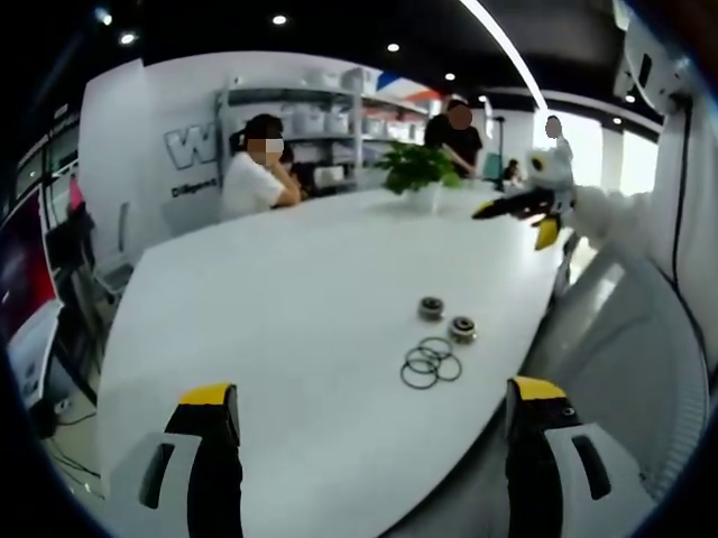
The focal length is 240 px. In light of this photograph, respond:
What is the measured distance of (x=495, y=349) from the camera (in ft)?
0.918

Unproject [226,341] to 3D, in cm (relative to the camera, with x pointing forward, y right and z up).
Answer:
(30.0, -20.8, -10.1)

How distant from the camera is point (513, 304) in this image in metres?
0.365

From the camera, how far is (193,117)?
1.562m

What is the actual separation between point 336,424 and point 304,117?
7.761 feet

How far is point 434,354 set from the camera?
0.283 m

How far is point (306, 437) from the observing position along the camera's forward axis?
0.186 metres

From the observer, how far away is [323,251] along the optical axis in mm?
584

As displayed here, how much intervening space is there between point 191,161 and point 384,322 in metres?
2.618

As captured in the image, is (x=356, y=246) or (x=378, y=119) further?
(x=378, y=119)

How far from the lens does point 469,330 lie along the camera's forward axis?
0.957 ft

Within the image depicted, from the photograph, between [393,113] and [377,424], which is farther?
[393,113]

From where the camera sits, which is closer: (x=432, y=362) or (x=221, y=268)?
(x=432, y=362)

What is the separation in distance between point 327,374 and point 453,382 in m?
0.148

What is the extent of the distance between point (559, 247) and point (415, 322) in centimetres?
67.1

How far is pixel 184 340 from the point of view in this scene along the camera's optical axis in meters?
0.291

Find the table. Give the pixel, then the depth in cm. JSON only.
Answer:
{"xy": [281, 325], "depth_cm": 33.8}

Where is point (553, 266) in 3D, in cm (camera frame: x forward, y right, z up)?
(49.4, 50.1, 2.0)
